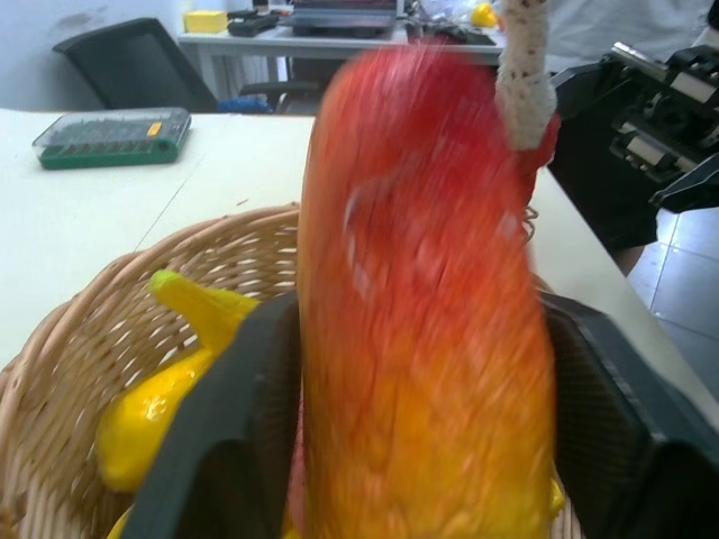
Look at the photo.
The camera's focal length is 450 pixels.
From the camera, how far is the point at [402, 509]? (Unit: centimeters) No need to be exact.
Around 6 centimeters
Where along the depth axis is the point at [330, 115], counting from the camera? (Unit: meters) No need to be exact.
Around 0.08 meters
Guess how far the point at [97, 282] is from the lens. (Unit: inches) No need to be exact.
Around 6 inches
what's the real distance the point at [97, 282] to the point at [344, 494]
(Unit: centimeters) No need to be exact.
Around 14 centimeters
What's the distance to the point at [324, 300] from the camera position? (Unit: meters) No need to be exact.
Around 0.07 meters
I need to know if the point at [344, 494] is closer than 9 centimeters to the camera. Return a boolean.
True
